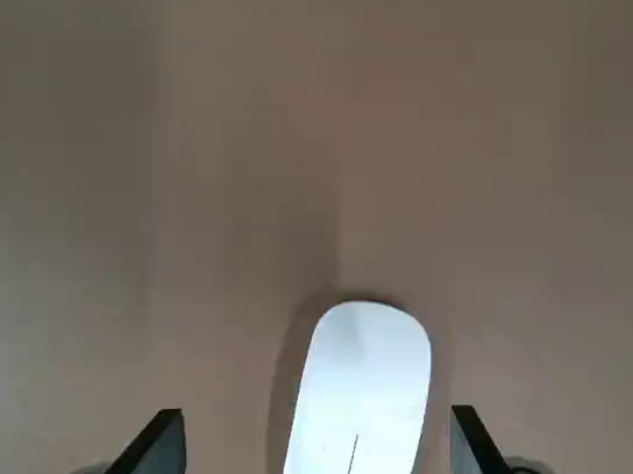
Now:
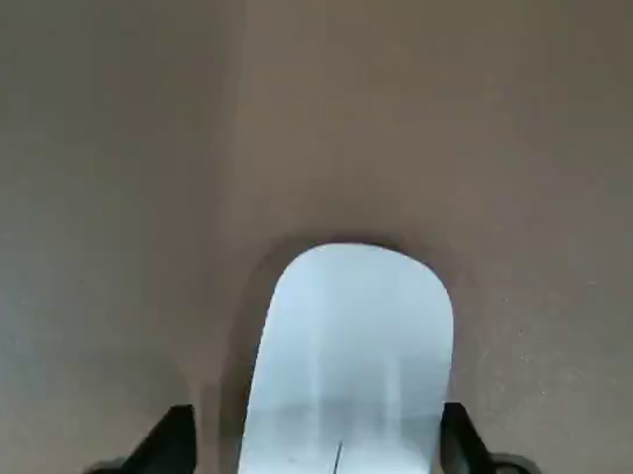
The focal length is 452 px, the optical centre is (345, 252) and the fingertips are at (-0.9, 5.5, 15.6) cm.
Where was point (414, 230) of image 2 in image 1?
[411, 291]
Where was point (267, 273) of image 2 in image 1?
[304, 320]
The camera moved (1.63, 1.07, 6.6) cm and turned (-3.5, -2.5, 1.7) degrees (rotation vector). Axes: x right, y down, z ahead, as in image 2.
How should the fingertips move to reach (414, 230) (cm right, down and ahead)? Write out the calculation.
Match in image 1: (411, 291)
Lens distortion: small
With the camera's turn undone = (411, 291) rotated by (3.5, 2.5, -1.7) degrees = (432, 261)
Parallax in y = 261 - 230 = 31 px
Pixels from centre = 261 - 252 = 9 px
Depth = (focal length * move down - pixels from centre * move ahead) / parallax = (452 * 1.07 - 9 * 6.6) / 31 = (483.64 - 59.4) / 31 = 424.24 / 31 = 13.7 cm
Right of the camera = (x - centre x) * depth / focal length = (414 - 345) * 13.7 / 452 = 2.1 cm
Down from the camera = (y - centre y) * depth / focal length = (230 - 252) * 13.7 / 452 = -0.7 cm
Offset = (right, down, depth) - fingertips = (2.1, -0.7, 13.7) - (-0.9, 5.5, 15.6) = (3.0, -6.2, -1.9) cm
Is that point where the fingertips would close? no
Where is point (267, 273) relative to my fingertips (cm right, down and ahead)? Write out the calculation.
Match in image 1: (304, 320)
Lens distortion: small
With the camera's turn undone = (304, 320) rotated by (3.5, 2.5, -1.7) degrees = (326, 293)
Parallax in x = 326 - 267 = 59 px
Pixels from centre = 326 - 345 = -19 px
Depth = (focal length * move right - pixels from centre * move ahead) / parallax = (452 * 1.63 - (-19) * 6.6) / 59 = (736.76 - (-125.4)) / 59 = 862.16 / 59 = 14.6 cm
Right of the camera = (x - centre x) * depth / focal length = (267 - 345) * 14.6 / 452 = -2.5 cm
Down from the camera = (y - centre y) * depth / focal length = (273 - 252) * 14.6 / 452 = 0.7 cm
Offset = (right, down, depth) - fingertips = (-2.5, 0.7, 14.6) - (-0.9, 5.5, 15.6) = (-1.6, -4.8, -1.0) cm
Is that point where the fingertips would close? no
